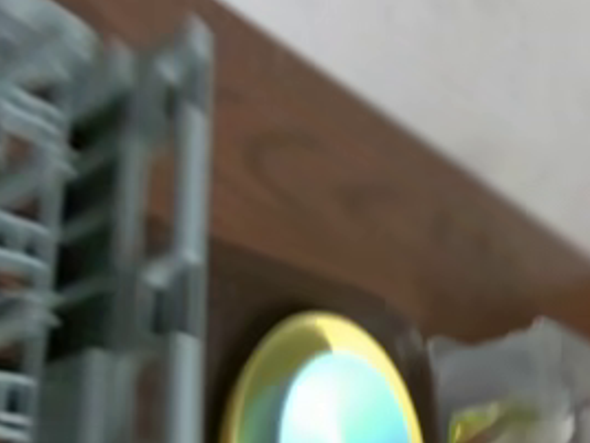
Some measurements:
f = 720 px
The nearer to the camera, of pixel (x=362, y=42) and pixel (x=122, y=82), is pixel (x=122, y=82).
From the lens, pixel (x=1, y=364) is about 30.1 centimeters away.
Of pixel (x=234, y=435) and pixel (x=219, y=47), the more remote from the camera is pixel (x=219, y=47).
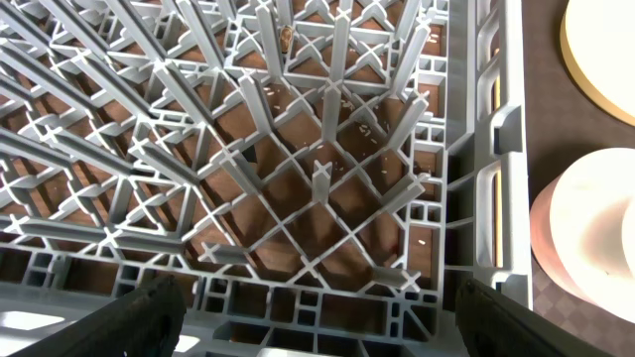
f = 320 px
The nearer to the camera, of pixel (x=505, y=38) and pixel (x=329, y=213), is pixel (x=505, y=38).
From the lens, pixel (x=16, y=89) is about 27.0 centimeters away.
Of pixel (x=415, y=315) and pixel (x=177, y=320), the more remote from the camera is pixel (x=415, y=315).
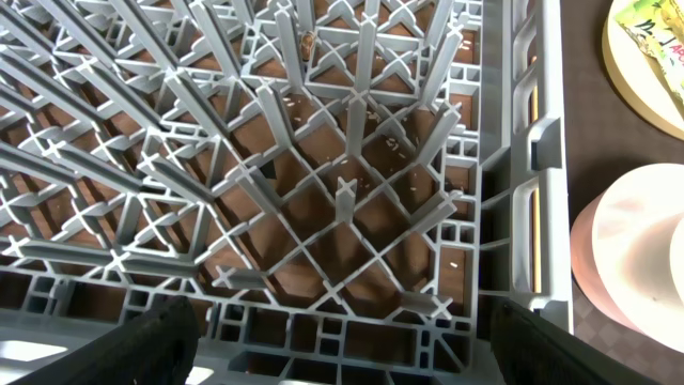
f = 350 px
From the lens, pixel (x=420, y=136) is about 28.5 centimeters away.
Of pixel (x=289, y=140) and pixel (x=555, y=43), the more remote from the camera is pixel (x=289, y=140).
